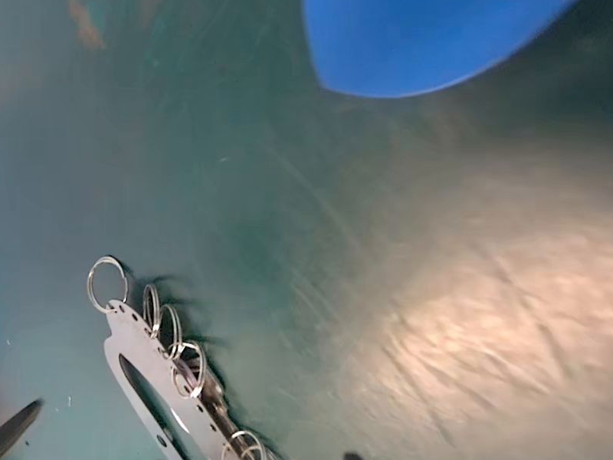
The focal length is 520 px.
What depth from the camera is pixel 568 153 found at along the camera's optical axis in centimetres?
11.6

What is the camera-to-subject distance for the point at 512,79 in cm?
11.5

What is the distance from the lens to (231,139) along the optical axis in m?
0.17

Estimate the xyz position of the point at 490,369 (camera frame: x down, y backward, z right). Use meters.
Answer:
(0.035, -0.151, 0.049)

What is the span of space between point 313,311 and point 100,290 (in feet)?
0.45

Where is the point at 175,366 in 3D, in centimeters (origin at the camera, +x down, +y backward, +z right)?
(5.7, -23.2, -6.0)

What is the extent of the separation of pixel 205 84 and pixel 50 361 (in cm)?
27.2

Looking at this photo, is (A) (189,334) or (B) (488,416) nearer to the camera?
(B) (488,416)

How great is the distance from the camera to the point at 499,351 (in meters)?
0.15

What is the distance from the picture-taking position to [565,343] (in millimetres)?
136

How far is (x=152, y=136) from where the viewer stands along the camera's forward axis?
0.610ft

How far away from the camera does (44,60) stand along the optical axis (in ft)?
0.67

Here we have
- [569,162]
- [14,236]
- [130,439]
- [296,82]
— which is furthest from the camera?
[130,439]

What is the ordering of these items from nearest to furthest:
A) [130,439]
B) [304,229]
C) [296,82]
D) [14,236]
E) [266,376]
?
1. [296,82]
2. [304,229]
3. [266,376]
4. [14,236]
5. [130,439]

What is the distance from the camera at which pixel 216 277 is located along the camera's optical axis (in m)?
0.20

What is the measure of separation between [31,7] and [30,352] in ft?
0.86

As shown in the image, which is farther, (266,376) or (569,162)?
(266,376)

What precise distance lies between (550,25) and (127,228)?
177mm

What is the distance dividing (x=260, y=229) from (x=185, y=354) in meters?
0.09

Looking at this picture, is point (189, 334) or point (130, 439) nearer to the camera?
point (189, 334)

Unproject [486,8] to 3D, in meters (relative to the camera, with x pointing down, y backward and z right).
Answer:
(-0.043, -0.109, 0.036)

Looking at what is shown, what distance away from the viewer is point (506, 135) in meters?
0.12

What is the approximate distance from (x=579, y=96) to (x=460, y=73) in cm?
2.3
